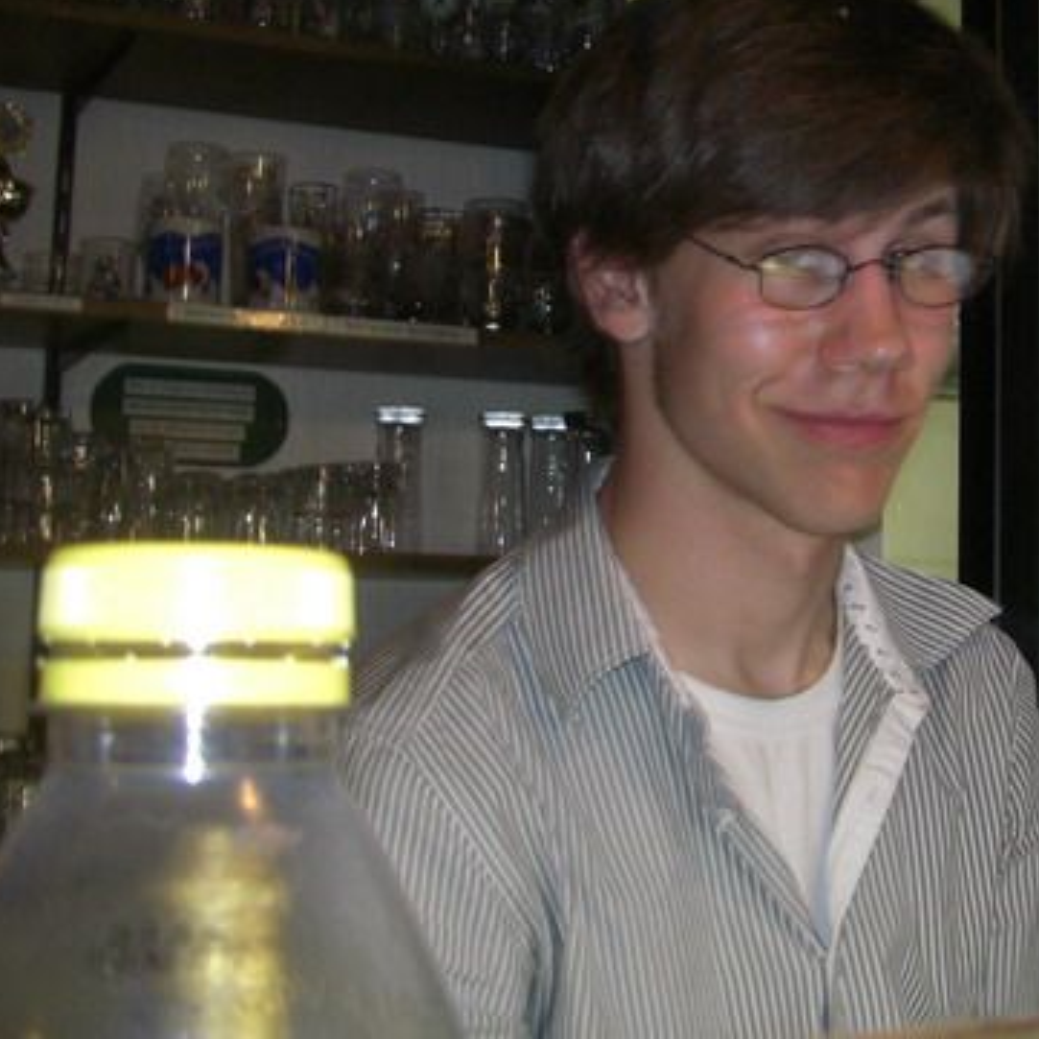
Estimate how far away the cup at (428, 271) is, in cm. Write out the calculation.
Edges: (432, 206), (425, 322)
True size ≈ 12.7 cm
Size in pixels = √((432 − 425)² + (322 − 206)²) = 116 px
Focal length ≈ 2020 px
Depth = focal length × true size / size in pixels = 2020 × 12.7 / 116 = 221.2 cm
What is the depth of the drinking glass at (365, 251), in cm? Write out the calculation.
Edges: (376, 167), (360, 316)
True size ≈ 16.4 cm
Size in pixels = √((376 − 360)² + (316 − 167)²) = 150 px
Depth = focal length × true size / size in pixels = 2020 × 16.4 / 150 = 220.9 cm
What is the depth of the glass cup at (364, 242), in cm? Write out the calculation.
Edges: (375, 166), (359, 316)
True size ≈ 16.5 cm
Size in pixels = √((375 − 359)² + (316 − 166)²) = 151 px
Depth = focal length × true size / size in pixels = 2020 × 16.5 / 151 = 220.7 cm
